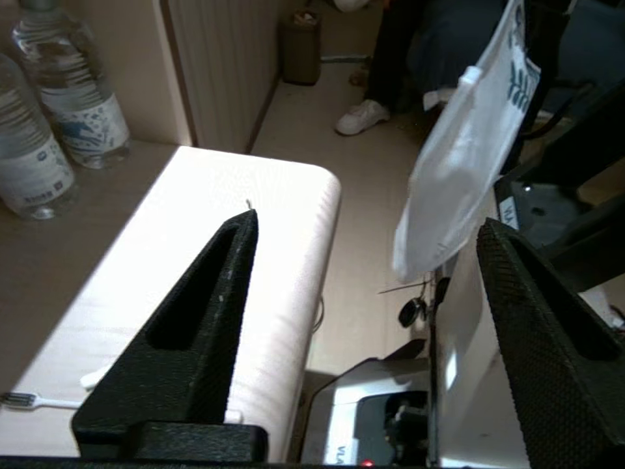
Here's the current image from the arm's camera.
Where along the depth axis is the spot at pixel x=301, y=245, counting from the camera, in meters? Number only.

0.439

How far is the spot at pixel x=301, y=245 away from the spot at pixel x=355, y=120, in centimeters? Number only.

147.5

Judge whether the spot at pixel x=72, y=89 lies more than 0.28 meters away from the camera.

Yes

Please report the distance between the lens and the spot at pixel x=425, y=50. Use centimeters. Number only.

134.3

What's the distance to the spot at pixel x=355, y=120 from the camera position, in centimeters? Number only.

181.2

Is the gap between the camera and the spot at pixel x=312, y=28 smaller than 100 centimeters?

No

